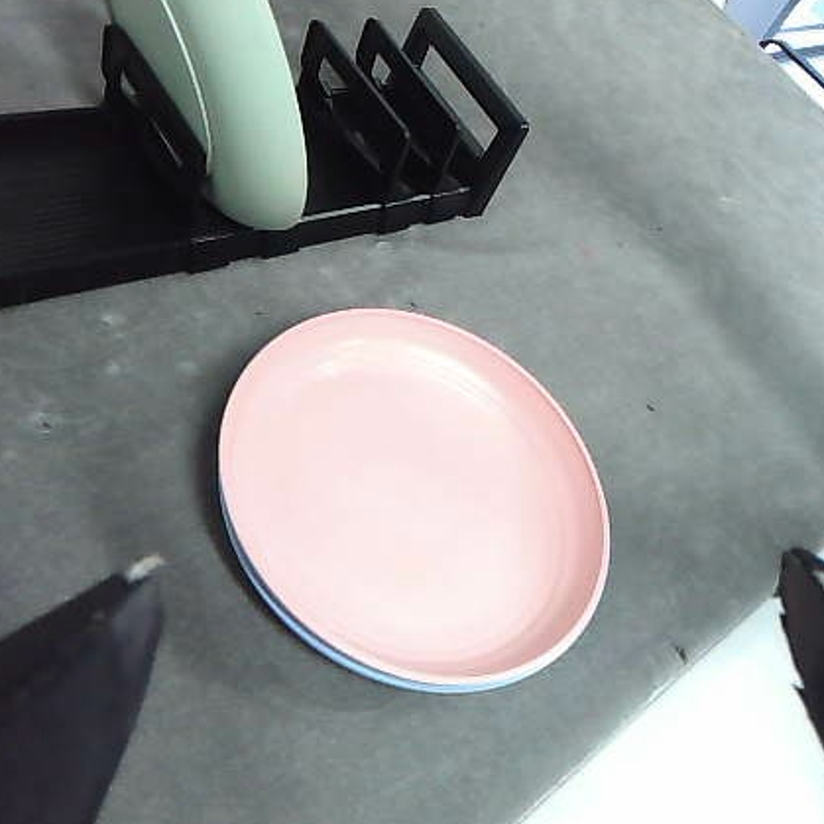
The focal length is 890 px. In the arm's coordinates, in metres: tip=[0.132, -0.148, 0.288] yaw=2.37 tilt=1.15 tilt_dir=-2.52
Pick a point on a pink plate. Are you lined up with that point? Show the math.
Pink plate: pixel (412, 492)
Going straight down, the gripper lands: below the picture
Offset right in the picture ~ 0.066 m
Offset up in the picture ~ 0.201 m
Picture right, in the arm's axes = (cos(yaw), sin(yaw)) = (cos(2.37), sin(2.37)) = (-0.717, 0.697)
Picture up, in the arm's axes = (-sin(yaw), cos(yaw)) = (-0.697, -0.717)
Move = offset right * picture right + offset up * picture up = 0.066 * (-0.717, 0.697) + 0.201 * (-0.697, -0.717) = (-0.187, -0.098) m
Target = tip + move = (0.132, -0.148) + (-0.187, -0.098) = (-0.055, -0.246) m
Length of the move = sqrt((-0.187)**2 + (-0.098)**2) = 0.211 m
Lined up (within 0.02 m)? 0.211 >= 0.02, so no
